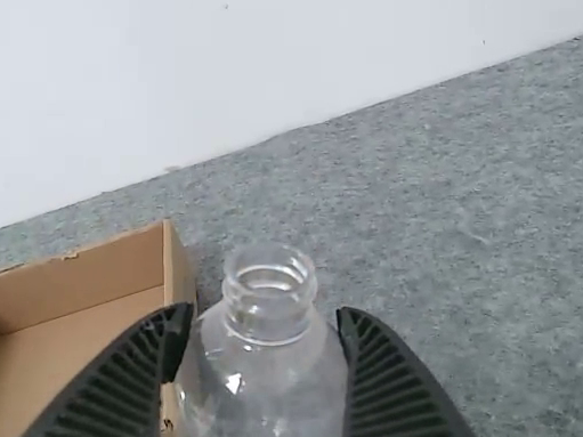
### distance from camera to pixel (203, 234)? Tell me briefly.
Close to 43 centimetres.

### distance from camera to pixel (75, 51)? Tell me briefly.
Close to 44 centimetres.

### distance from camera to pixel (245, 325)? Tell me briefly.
Close to 11 centimetres.

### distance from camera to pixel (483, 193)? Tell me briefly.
Close to 40 centimetres.

